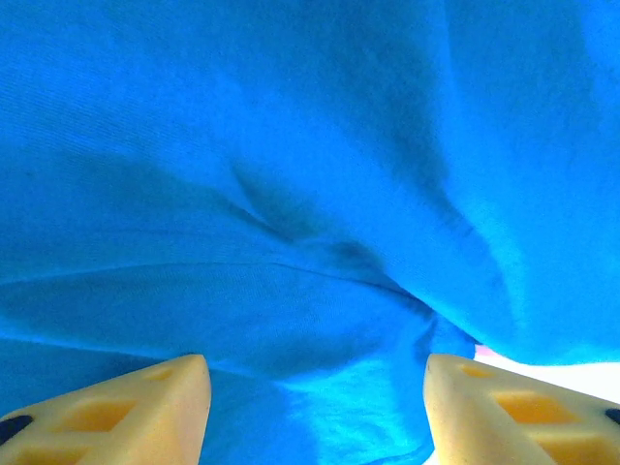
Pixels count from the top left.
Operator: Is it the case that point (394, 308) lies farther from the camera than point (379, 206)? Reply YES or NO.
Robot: YES
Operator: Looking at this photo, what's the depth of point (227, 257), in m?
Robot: It's roughly 0.098 m from the lens.
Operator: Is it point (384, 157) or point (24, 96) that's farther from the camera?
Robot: Farther: point (384, 157)
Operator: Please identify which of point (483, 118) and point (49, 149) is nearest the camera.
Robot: That's point (49, 149).
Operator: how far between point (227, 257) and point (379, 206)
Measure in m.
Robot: Around 0.043 m, point to point.
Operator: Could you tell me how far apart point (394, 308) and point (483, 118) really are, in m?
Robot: Roughly 0.064 m.
